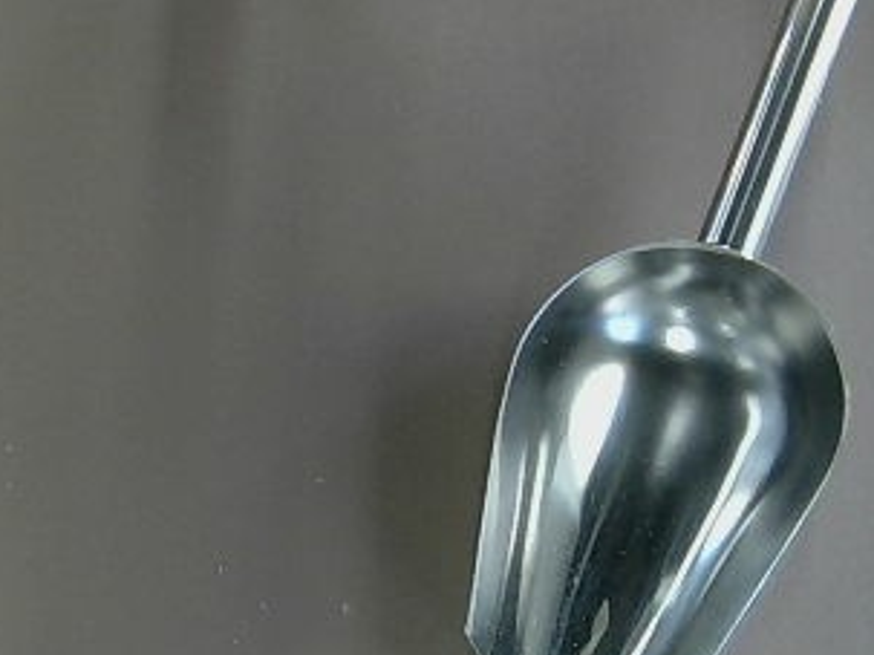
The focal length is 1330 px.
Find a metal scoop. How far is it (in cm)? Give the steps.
Location: (679, 396)
Edges: (594, 263), (842, 405)
Apparent size = sqrt((842 - 594)^2 + (405 - 263)^2) = 286 px
Real size: about 8.3 cm
Distance = focal length * real size / apparent size = 1330 * 8.3 / 286 = 38.6 cm
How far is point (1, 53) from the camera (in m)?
0.467
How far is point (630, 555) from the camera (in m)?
0.410
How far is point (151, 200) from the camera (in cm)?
45.7
